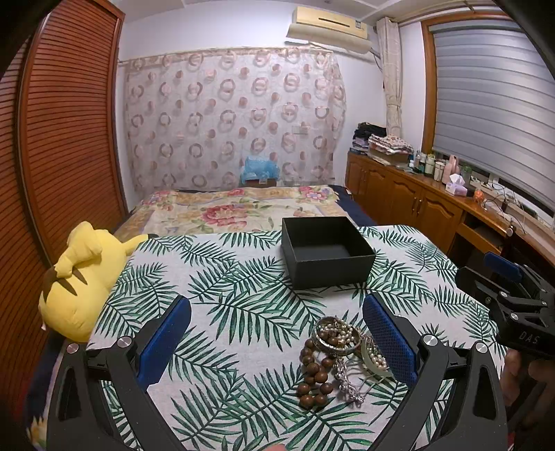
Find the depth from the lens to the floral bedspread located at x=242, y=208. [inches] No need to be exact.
The depth is 50 inches.

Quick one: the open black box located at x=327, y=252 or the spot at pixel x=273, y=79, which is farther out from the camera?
I'd go with the spot at pixel x=273, y=79.

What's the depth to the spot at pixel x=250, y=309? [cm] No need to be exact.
About 28 centimeters from the camera.

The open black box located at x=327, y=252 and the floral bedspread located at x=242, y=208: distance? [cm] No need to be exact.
94 centimeters

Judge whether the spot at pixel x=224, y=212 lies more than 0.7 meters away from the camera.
yes

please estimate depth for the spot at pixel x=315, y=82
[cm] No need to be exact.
173 centimeters.

